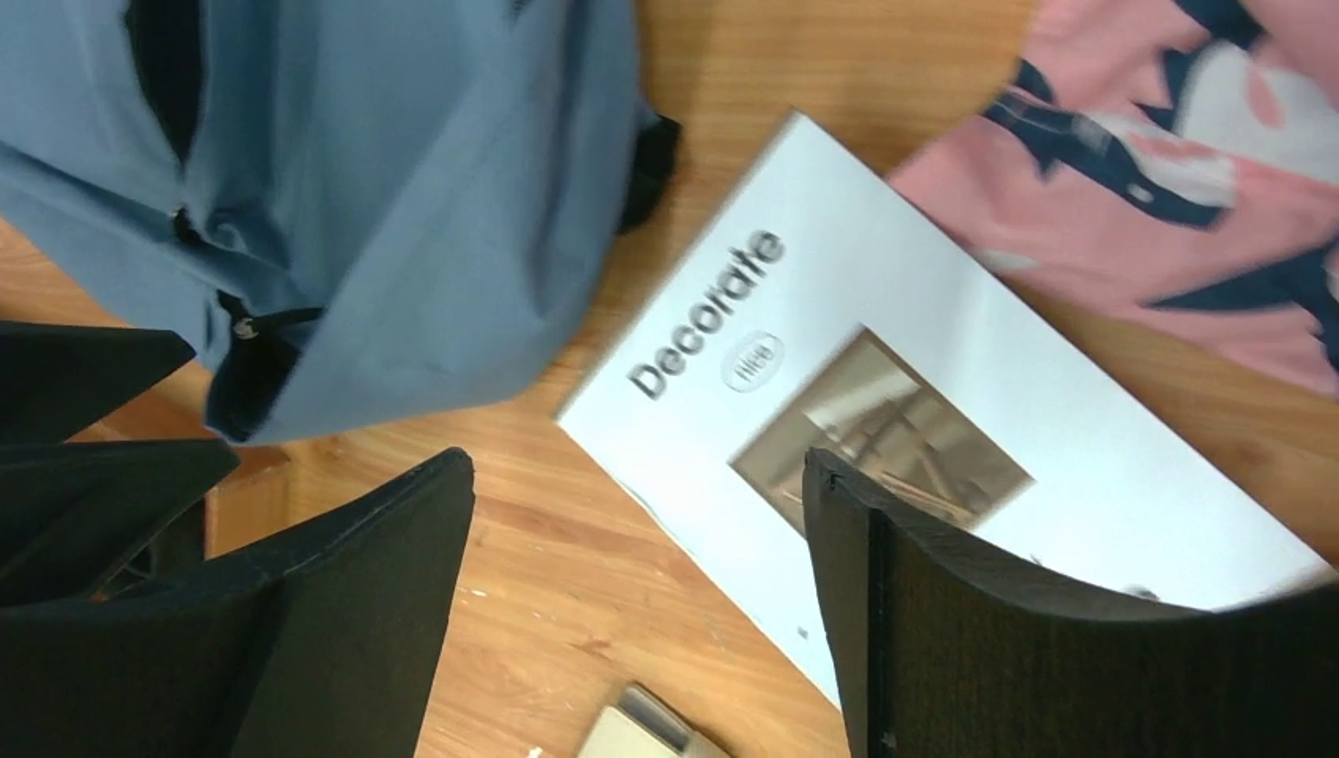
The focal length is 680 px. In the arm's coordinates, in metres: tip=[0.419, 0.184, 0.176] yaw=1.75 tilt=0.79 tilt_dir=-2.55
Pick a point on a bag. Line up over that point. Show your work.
Bag: pixel (332, 182)
Going straight down, the gripper lands at: (764, 383)
Gap right in the image ≈ -0.233 m
Gap up in the image ≈ 0.086 m
Image right, in the arm's axes = (cos(yaw), sin(yaw)) = (cos(1.75), sin(1.75)) = (-0.178, 0.984)
Image up, in the arm's axes = (-sin(yaw), cos(yaw)) = (-0.984, -0.178)
Move = gap right * image right + gap up * image up = -0.233 * (-0.178, 0.984) + 0.086 * (-0.984, -0.178) = (-0.043, -0.245) m
New position = tip + move = (0.419, 0.184) + (-0.043, -0.245) = (0.376, -0.061) m
Length of the move = sqrt((-0.043)^2 + (-0.245)^2) = 0.249 m
Already lined up (within 0.02 m)? 0.249 >= 0.02, so no
